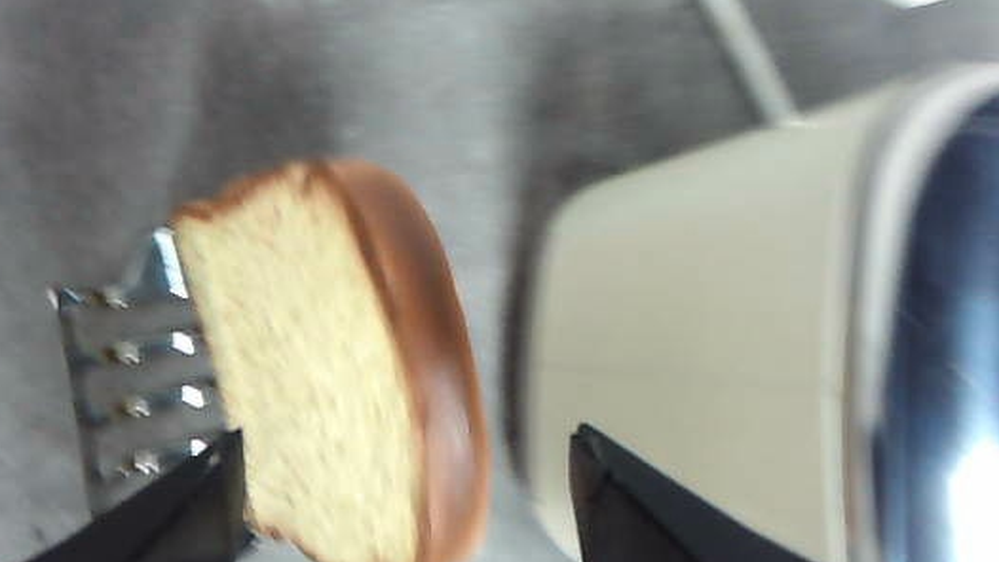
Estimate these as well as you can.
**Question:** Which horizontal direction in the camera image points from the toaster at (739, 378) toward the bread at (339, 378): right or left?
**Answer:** Left

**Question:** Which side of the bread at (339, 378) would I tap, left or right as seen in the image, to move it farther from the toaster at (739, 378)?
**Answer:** Right

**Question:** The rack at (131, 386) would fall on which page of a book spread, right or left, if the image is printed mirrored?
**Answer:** Right

